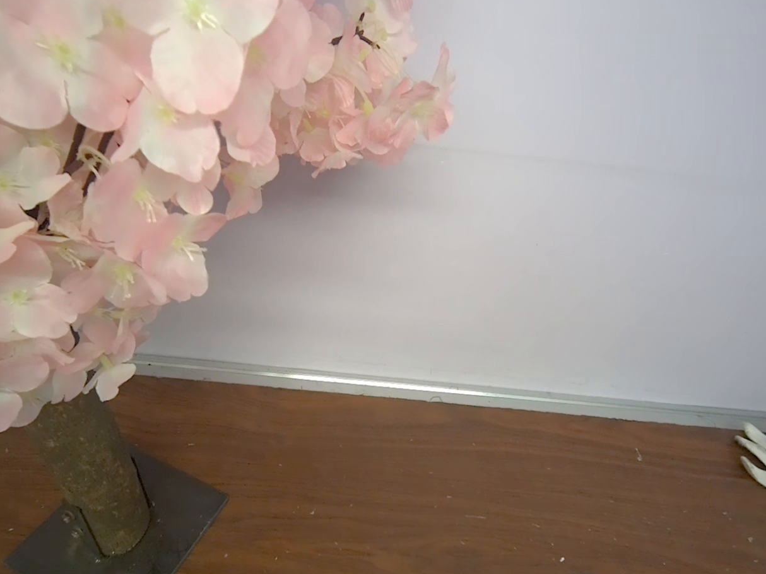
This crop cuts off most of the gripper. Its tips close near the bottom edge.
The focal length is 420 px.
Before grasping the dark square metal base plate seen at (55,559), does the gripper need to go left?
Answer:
yes
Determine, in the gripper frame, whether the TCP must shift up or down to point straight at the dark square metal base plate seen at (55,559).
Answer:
down
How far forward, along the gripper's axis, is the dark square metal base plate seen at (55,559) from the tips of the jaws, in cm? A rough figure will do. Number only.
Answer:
19
